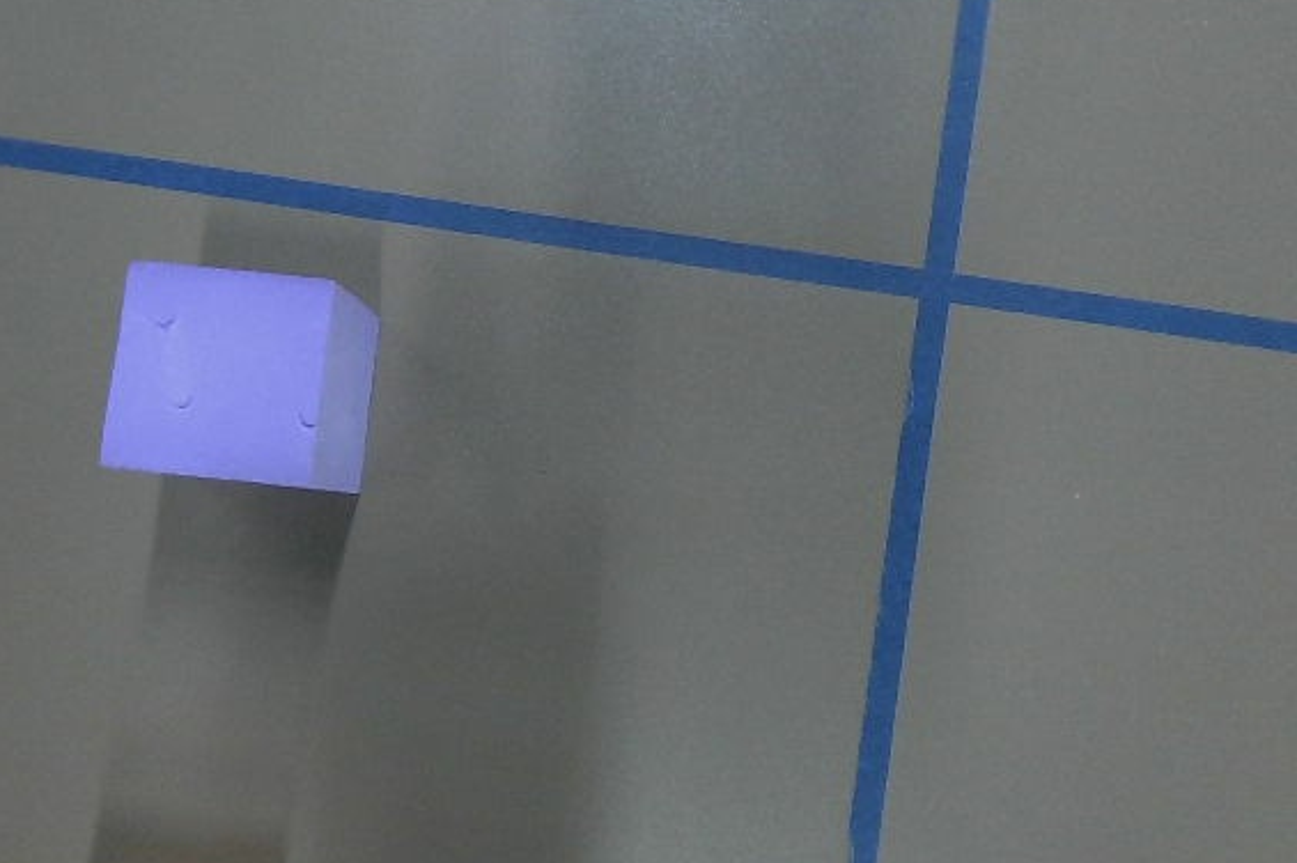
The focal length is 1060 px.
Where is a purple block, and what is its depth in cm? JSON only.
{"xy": [237, 375], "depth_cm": 30.2}
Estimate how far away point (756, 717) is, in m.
0.344
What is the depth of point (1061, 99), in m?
0.361
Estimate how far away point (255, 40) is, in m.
0.376
